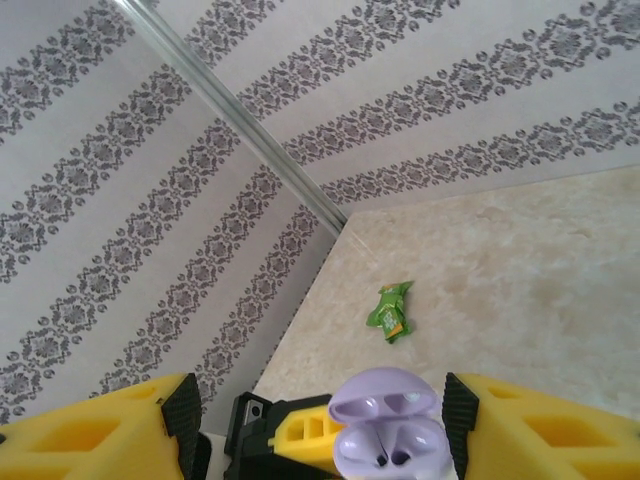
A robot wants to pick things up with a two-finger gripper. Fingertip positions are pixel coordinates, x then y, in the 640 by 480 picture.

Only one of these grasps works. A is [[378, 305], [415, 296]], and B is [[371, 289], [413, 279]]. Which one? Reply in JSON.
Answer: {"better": "A", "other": "slips"}

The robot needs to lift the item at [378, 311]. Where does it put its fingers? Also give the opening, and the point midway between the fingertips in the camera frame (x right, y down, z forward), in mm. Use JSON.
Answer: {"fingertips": [[364, 322], [411, 307]], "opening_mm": 90, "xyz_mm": [110, 117, 647]}

